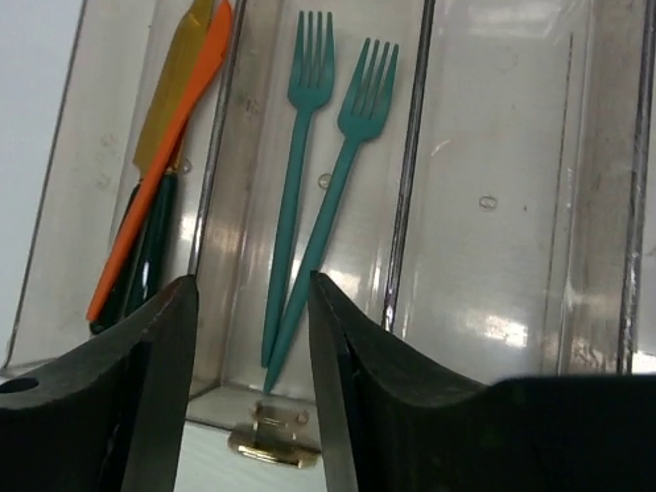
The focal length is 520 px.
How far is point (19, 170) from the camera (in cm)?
30.5
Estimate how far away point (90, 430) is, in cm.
6.2
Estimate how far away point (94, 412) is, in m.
0.064
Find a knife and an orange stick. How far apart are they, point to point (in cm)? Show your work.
Knife: pixel (137, 284), depth ≈ 26.6 cm
Orange stick: pixel (210, 57), depth ≈ 28.4 cm
Difference across the image ≈ 12.6 cm
Depth difference = 28.4 - 26.6 = 1.8 cm
Distance = √(difference across the image² + depth difference²) = √(12.6² + 1.8²) = 12.7 cm
